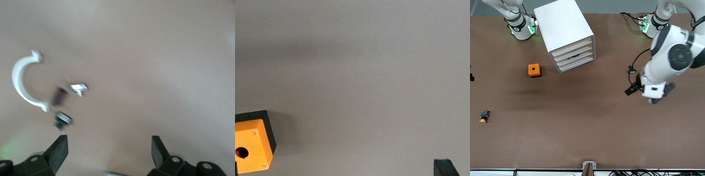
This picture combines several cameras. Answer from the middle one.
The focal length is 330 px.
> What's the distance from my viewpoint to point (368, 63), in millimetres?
554 mm.
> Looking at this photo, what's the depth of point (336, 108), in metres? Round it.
0.59 m.
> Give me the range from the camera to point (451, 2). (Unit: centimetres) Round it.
51 cm.
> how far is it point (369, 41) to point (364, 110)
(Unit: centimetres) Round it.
13 cm.
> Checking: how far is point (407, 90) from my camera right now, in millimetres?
575 mm.
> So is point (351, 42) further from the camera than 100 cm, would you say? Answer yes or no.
No.
